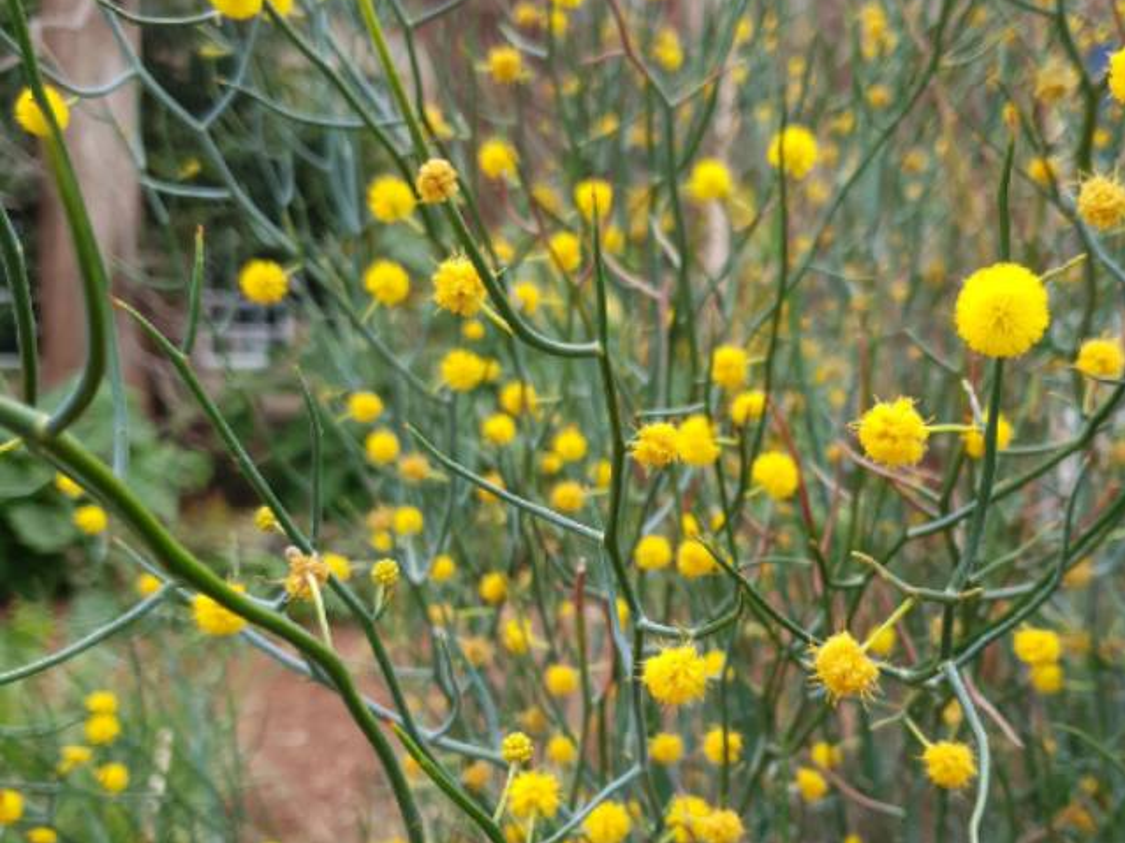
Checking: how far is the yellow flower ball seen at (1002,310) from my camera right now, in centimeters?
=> About 25.0 cm.
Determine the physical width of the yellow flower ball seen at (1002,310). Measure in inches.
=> About 0.4 in.
